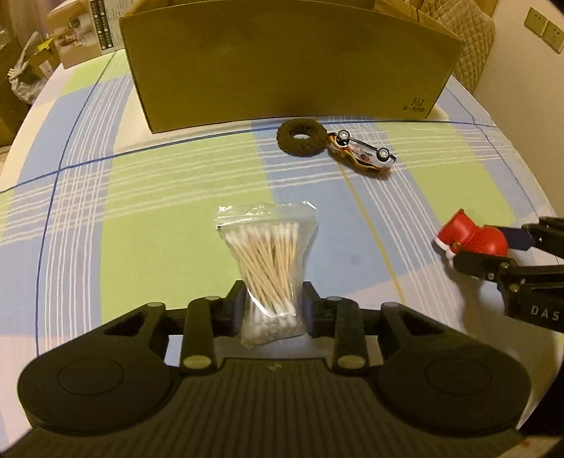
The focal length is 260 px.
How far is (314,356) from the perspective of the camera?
0.146 m

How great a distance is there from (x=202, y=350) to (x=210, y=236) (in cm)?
12.7

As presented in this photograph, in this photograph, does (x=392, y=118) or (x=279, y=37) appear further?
(x=392, y=118)

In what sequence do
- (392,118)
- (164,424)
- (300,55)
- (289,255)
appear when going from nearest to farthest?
(164,424) < (289,255) < (300,55) < (392,118)

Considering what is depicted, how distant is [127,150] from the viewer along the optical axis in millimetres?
220

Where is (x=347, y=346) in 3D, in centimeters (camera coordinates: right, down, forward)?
(2.0, 3.5, 6.7)

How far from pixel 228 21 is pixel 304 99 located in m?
0.110

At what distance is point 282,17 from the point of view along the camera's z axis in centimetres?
15.2

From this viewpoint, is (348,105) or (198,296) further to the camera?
(348,105)

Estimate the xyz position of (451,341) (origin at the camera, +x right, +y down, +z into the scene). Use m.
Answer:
(0.052, 0.035, 0.059)

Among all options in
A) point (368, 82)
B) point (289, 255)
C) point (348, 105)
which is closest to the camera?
point (289, 255)

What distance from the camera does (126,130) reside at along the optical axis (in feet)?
0.765

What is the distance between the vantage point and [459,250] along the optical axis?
169mm

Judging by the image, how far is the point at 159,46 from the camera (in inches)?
5.99

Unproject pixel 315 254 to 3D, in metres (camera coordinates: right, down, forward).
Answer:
(0.029, 0.022, 0.185)

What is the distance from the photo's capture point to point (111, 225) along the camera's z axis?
183 millimetres

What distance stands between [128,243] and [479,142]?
44.4cm

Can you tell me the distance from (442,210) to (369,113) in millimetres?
133

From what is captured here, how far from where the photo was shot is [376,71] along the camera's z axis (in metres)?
0.210

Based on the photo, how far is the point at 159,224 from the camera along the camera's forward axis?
18.7 centimetres

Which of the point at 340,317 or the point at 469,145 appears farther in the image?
the point at 469,145

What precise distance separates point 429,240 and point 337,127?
144 millimetres
